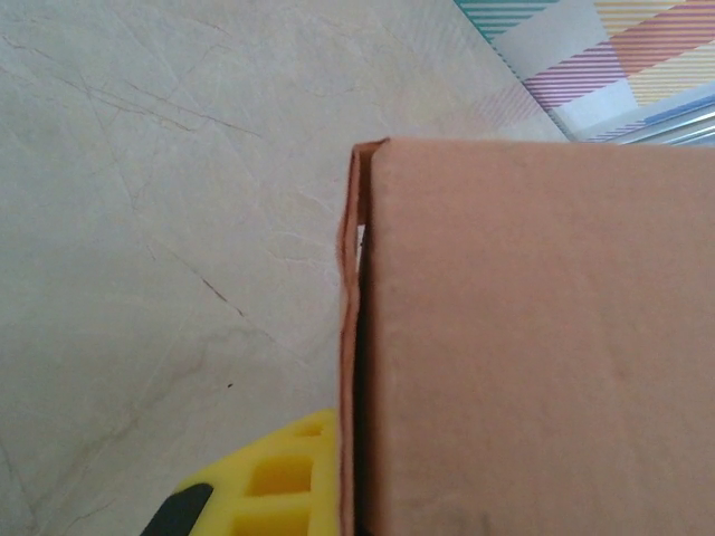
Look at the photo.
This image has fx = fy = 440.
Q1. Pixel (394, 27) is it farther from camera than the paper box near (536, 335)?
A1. Yep

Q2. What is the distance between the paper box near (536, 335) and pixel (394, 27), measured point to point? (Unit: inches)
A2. 10.1 inches

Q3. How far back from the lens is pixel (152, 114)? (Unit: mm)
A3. 129 millimeters

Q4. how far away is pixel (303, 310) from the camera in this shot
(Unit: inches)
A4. 6.3 inches

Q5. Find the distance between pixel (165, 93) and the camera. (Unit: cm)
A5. 13.4 centimeters

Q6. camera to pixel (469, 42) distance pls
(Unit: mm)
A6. 355 millimeters

